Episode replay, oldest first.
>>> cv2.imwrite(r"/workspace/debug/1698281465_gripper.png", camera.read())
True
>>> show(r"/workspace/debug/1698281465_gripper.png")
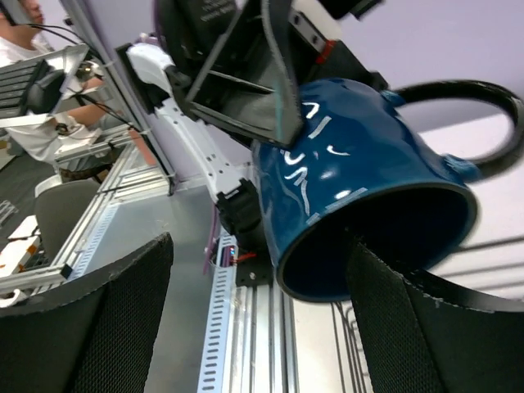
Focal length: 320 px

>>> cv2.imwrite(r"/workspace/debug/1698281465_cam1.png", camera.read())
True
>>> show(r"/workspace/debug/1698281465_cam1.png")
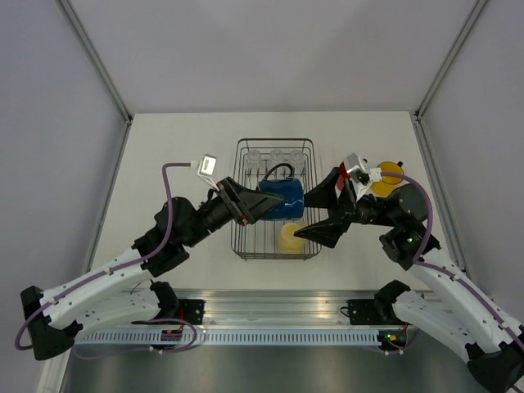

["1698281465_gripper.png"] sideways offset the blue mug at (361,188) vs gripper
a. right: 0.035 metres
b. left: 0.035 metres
a. right: 0.035 metres

